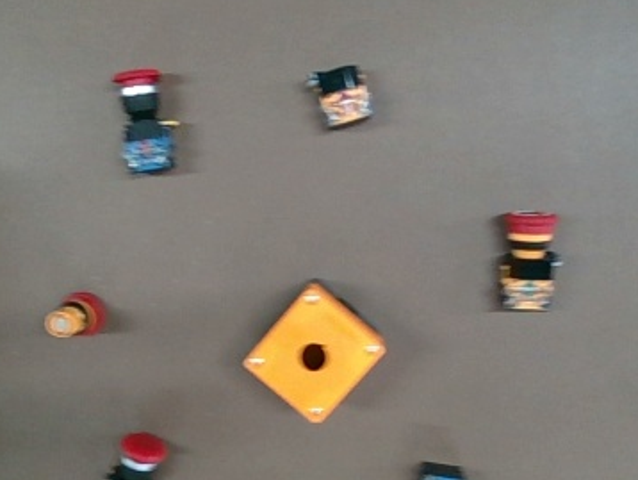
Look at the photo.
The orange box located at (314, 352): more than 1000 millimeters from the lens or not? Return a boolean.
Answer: false
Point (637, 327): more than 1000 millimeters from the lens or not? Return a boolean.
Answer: false
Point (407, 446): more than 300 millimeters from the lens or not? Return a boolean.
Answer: true
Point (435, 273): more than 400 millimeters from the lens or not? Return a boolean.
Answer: true
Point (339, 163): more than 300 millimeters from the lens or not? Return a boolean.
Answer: true
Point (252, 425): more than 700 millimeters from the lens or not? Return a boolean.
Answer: false
